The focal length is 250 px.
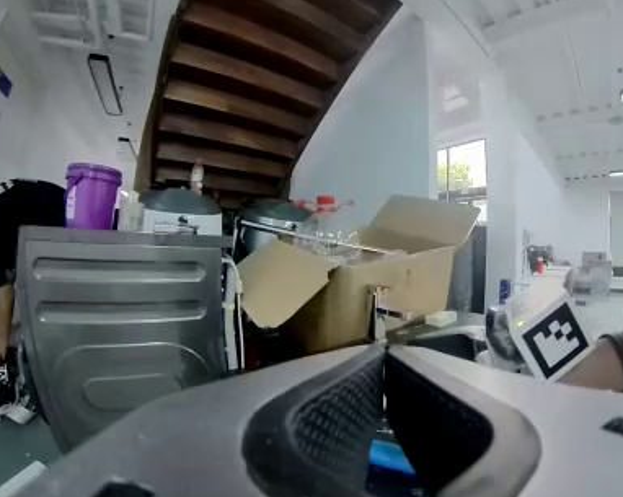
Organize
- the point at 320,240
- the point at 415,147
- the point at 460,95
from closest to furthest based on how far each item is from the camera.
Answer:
the point at 320,240 < the point at 415,147 < the point at 460,95

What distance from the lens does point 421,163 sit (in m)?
1.230

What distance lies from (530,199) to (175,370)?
708.7 cm

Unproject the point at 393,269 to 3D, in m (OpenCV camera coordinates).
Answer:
(0.255, 0.070, 0.742)

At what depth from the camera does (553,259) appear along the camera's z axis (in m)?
4.104

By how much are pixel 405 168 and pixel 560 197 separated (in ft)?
19.505

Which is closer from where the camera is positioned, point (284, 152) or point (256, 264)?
point (256, 264)

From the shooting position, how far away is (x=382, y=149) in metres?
1.486

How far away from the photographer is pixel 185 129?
180.2 centimetres

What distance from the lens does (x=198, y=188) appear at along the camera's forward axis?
4.769ft

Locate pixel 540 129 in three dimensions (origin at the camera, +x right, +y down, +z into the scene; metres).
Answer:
(3.025, -1.637, 2.164)

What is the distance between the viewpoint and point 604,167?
2.475 m

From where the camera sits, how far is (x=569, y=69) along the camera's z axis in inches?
44.38

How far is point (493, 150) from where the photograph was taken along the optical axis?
149.5cm

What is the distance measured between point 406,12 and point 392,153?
3.789 feet

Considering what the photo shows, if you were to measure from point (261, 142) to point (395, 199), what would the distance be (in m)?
1.358

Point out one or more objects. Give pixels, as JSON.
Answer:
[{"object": "person", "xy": [7, 241]}]

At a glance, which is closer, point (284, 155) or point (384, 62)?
point (384, 62)
